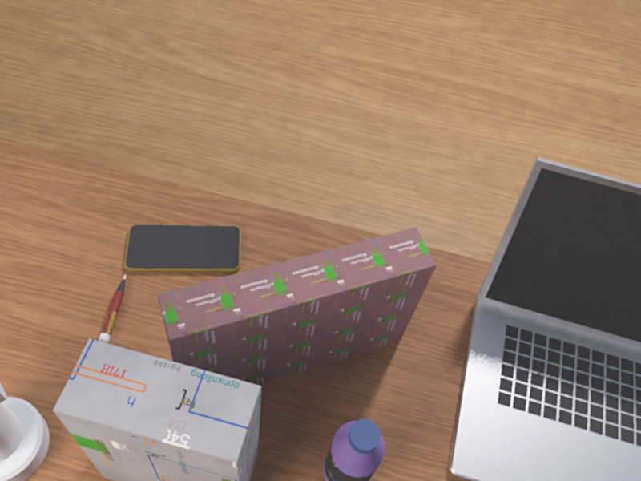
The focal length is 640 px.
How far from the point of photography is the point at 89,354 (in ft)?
1.782

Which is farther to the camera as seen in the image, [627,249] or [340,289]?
[627,249]

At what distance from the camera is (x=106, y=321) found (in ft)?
2.584

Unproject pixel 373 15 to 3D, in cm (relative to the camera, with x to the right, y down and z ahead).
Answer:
(18.4, -77.4, 219.6)

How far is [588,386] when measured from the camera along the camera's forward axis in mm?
802

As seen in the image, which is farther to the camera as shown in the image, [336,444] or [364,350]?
[364,350]

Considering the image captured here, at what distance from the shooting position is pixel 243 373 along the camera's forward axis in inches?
28.61

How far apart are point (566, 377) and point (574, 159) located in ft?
4.152

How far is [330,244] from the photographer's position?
0.898 meters

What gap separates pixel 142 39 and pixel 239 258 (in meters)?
1.404

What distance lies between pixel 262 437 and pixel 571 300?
0.429 meters

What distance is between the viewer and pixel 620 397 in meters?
0.799

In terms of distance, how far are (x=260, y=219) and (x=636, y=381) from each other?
0.541 metres

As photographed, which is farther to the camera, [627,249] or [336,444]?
[627,249]

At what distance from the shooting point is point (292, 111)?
1.907 m

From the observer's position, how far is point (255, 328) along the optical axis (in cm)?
63.8

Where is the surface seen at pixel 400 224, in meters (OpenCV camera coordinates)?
(0.214, -0.044, 1.715)

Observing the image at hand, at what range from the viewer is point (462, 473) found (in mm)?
728

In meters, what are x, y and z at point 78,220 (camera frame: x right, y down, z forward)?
(-0.334, -0.027, 0.879)

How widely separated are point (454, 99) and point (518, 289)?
4.228 ft

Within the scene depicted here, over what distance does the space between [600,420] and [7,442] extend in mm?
674
